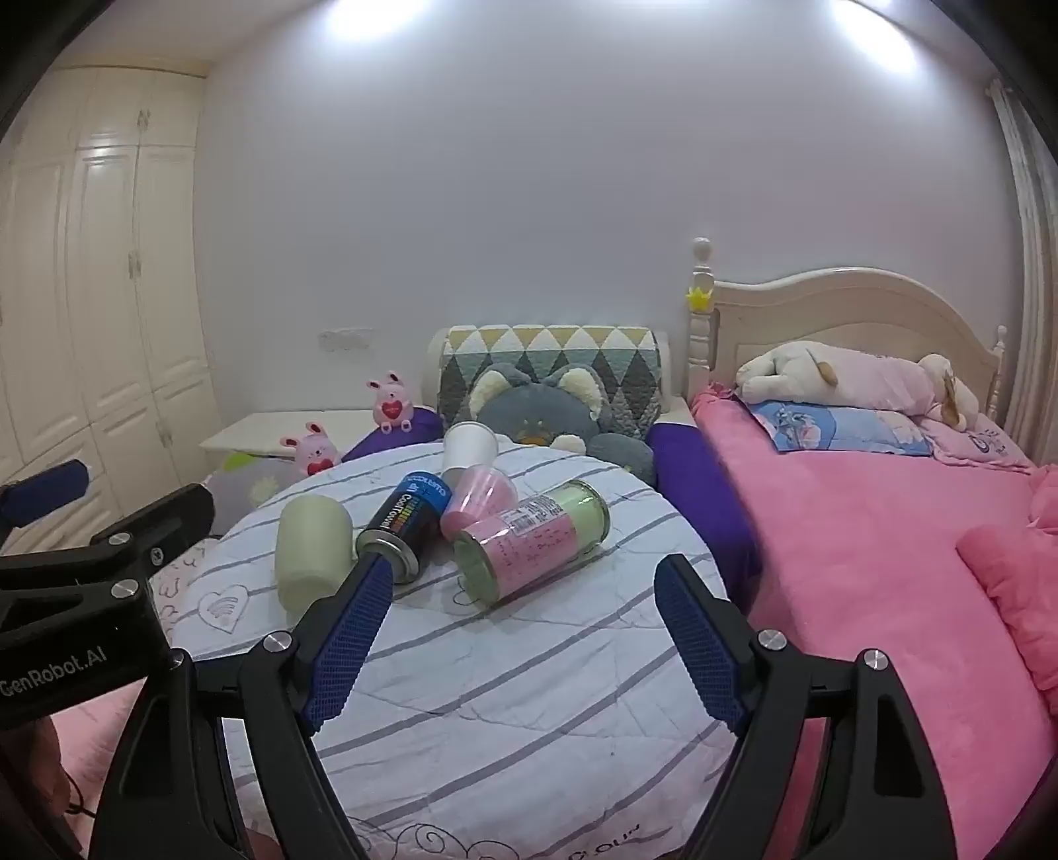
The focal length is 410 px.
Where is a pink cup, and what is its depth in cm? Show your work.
Location: (487, 491)
Endpoints: (446, 510), (508, 478)
Span in pixels = sqrt((508 - 446)**2 + (510 - 478)**2) = 70 px
Real span ~ 7.1 cm
Distance from the camera = focal length * real span / span in pixels = 410 * 7.1 / 70 = 41.6 cm
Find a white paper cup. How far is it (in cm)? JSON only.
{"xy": [471, 443], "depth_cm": 49.3}
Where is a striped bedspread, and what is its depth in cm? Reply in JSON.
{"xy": [537, 727], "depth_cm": 21.7}
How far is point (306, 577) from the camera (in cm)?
28.0
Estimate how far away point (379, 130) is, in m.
1.035
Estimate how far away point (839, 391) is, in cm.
90.5
